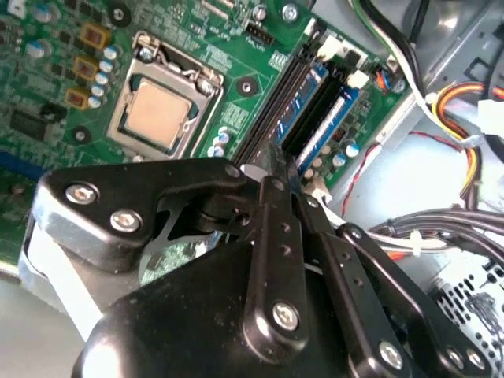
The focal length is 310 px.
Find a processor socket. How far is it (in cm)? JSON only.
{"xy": [170, 96], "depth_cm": 17.3}
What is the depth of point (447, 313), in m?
0.251
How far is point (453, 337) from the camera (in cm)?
9.0
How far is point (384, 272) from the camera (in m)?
0.107
